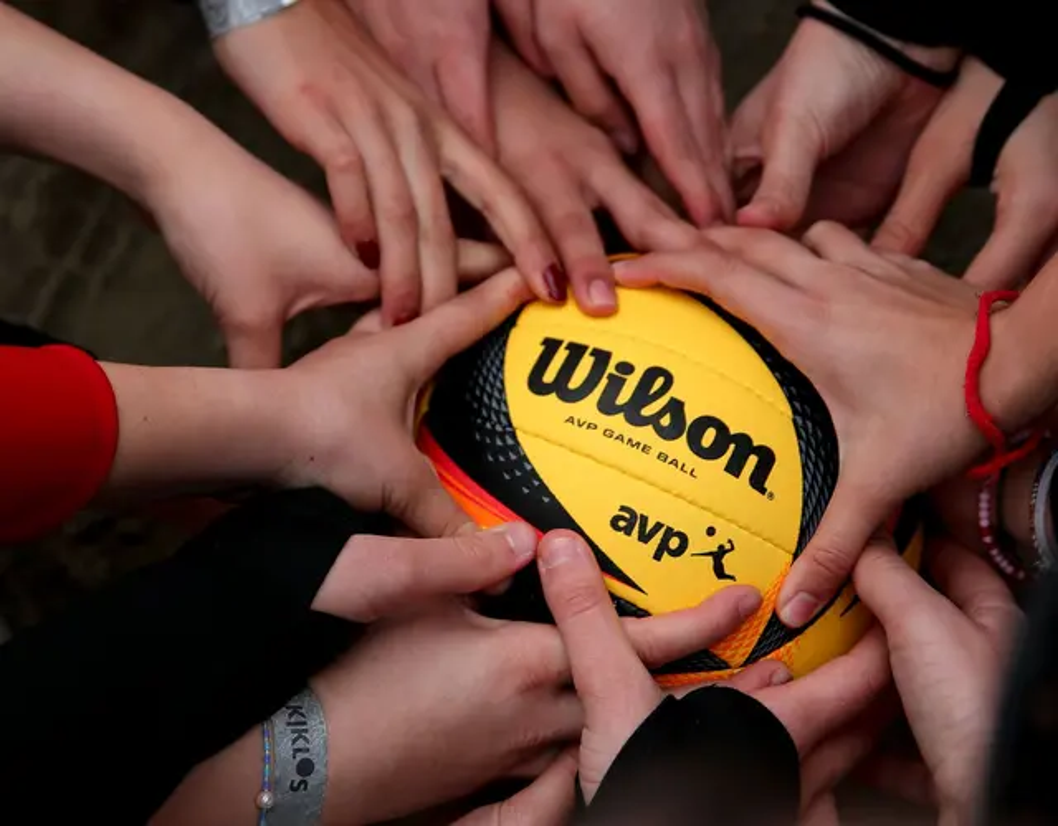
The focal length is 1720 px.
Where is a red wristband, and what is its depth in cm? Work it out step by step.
Position in the image: (974, 400)
Endpoints: (981, 294), (999, 471)
Apparent size = sqrt((999 - 981)^2 + (471 - 294)^2) = 178 px
True size: about 6.6 cm
Distance = focal length * true size / apparent size = 1720 * 6.6 / 178 = 63.8 cm
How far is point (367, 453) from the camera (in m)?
0.63
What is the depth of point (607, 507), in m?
0.62
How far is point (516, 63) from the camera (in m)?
0.76
